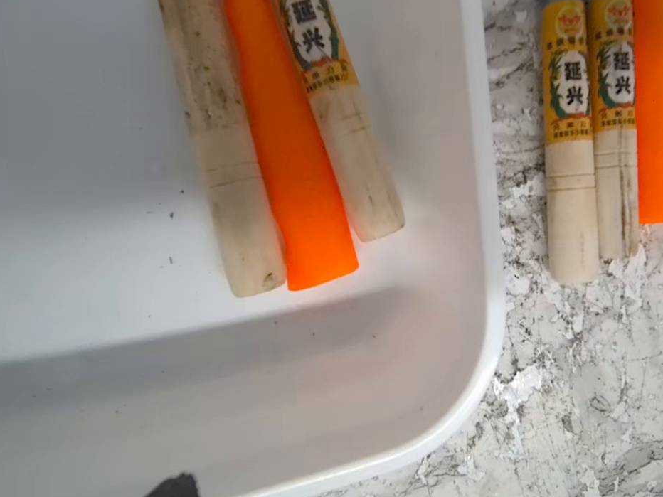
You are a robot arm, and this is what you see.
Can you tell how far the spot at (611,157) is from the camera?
Roughly 21.7 centimeters.
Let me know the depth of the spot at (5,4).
Roughly 21.1 centimeters.
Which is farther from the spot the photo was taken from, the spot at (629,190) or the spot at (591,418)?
The spot at (591,418).
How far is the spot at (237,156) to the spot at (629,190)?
Roughly 18.6 centimeters.
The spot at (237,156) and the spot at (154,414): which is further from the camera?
The spot at (154,414).
